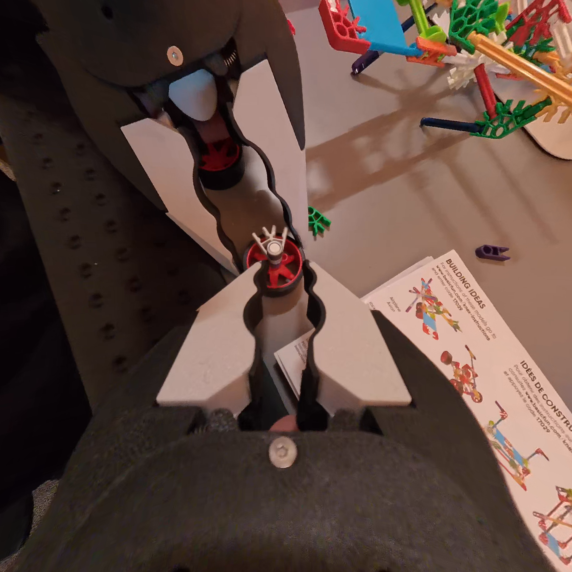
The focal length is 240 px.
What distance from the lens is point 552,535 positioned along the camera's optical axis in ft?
0.42

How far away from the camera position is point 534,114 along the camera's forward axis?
0.16 metres

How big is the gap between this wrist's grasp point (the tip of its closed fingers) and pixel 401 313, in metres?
0.09

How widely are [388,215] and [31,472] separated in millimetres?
400

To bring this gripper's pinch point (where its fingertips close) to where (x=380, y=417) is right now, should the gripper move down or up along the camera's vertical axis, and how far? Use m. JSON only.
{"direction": "down", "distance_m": 0.048}

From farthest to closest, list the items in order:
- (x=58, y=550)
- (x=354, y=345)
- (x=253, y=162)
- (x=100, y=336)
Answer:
(x=253, y=162)
(x=100, y=336)
(x=354, y=345)
(x=58, y=550)

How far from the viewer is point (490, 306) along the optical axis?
163mm

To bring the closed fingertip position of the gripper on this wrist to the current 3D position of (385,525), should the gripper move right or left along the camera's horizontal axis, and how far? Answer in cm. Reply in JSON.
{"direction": "right", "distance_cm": 1.6}

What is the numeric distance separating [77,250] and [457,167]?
0.30 m

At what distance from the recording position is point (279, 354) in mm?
155

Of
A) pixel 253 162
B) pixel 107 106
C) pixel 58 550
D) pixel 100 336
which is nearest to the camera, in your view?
pixel 58 550

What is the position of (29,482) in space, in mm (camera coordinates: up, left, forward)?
(-192, 251, 235)

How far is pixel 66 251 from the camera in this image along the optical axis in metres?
0.15

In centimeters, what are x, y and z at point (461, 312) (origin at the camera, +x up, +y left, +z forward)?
(-1.8, -12.0, 16.4)

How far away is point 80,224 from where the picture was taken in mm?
158

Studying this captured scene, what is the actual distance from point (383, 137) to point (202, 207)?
18.1 centimetres

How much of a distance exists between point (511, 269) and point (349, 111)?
193 millimetres

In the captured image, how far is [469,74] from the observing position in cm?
18.2

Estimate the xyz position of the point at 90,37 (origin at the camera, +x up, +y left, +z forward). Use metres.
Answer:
(0.092, 0.073, 0.089)

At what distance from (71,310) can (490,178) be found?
1.106 feet

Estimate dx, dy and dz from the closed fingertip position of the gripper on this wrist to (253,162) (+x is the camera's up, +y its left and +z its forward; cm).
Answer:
(8.8, 2.8, 4.8)

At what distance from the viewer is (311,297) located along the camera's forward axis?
104 millimetres

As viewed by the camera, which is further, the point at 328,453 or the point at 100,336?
the point at 100,336

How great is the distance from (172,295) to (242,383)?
104mm

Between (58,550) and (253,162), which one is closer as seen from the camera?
(58,550)

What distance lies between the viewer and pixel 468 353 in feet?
0.52

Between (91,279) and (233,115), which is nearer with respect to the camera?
(233,115)
